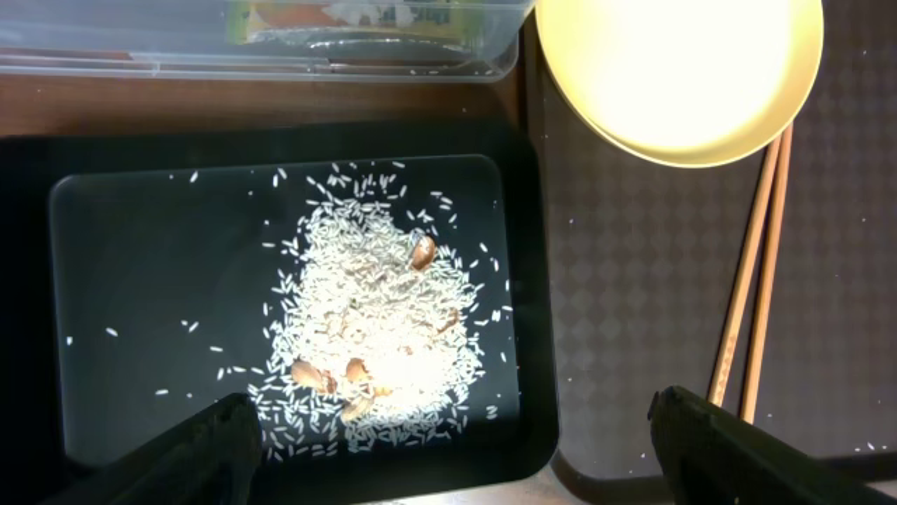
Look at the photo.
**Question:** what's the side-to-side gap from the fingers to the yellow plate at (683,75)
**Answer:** 14.7 cm to the right

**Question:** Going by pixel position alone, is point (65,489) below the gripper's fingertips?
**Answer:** yes

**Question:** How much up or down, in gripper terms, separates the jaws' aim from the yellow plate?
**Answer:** 4.7 cm up

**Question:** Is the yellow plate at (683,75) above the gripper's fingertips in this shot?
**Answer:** yes

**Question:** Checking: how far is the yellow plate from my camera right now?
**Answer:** ~28.7 cm

